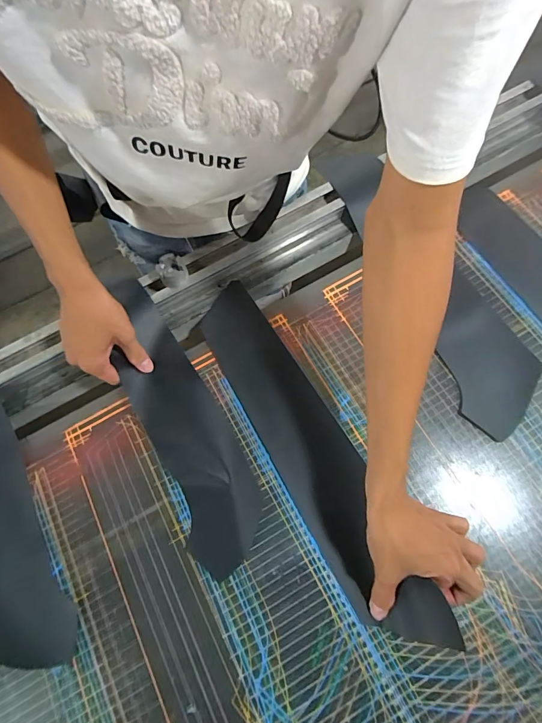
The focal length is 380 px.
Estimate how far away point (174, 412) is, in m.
0.45
